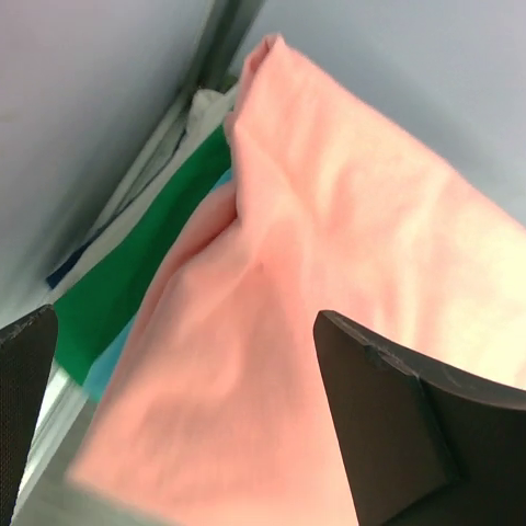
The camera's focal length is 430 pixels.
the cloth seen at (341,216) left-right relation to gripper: right
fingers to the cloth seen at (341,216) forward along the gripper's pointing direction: 7 cm
